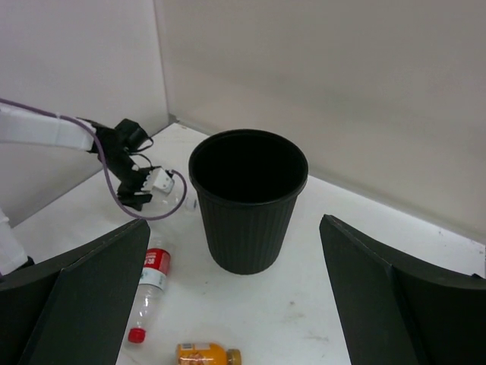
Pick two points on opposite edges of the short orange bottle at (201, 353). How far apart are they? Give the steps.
Actual size: about 11.7 cm
Edge pixels: (176, 353), (240, 353)
Apparent size = 240 - 176 = 64 px
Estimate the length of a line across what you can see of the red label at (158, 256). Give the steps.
Actual size: about 4.6 cm
Edge pixels: (155, 269), (160, 249)
Apparent size = sqrt((160 - 155)^2 + (269 - 249)^2) = 21 px
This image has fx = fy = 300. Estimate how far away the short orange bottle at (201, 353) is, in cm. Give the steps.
Depth = focal length * actual size / apparent size = 300 * 11.7 / 64 = 54.8 cm
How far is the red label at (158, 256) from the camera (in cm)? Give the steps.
Depth = focal length * actual size / apparent size = 300 * 4.6 / 21 = 65.7 cm
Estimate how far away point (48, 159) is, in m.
0.878
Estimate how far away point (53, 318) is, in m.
0.076
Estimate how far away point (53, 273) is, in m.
0.080
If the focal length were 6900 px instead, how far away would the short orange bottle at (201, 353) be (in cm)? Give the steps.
Depth = focal length * actual size / apparent size = 6900 * 11.7 / 64 = 1261.4 cm
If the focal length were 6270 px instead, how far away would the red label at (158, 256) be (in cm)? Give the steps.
Depth = focal length * actual size / apparent size = 6270 * 4.6 / 21 = 1373.4 cm
